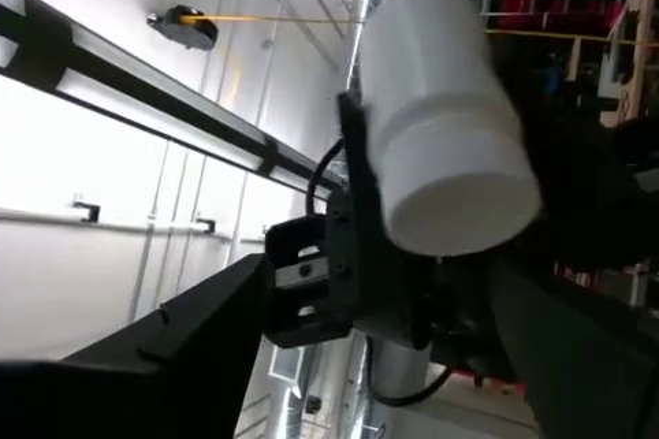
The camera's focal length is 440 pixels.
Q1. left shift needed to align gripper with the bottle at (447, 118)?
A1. No.

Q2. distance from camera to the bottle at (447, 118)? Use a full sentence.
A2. The bottle at (447, 118) is at a depth of 9.6 centimeters.

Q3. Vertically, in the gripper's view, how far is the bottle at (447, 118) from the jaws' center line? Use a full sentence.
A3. The TCP, moving up or down in the tool frame to center on the bottle at (447, 118), needs to go 3.8 centimeters up.

